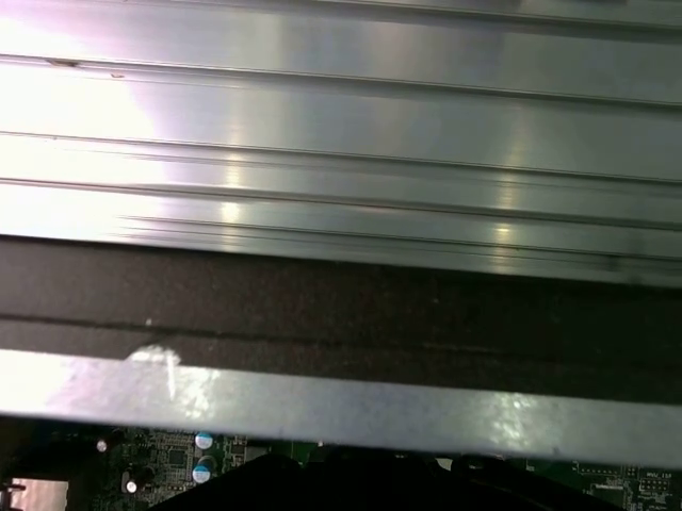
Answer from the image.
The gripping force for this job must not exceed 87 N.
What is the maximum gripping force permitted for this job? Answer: 87 N
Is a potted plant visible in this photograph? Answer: No, there is none.
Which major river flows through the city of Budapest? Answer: The Danube
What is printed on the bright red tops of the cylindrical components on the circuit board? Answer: The tops are blue and silver, not red.
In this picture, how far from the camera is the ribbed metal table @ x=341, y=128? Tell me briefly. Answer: It's roughly 204 mm from the lens.
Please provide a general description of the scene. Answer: A shiny, ribbed metal surface fills the upper part of the view, with bright reflections towards the left. Below it run a dark band and a scuffed pale strip. Parts of a circuit board and some dark shapes are visible along the bottom edge.
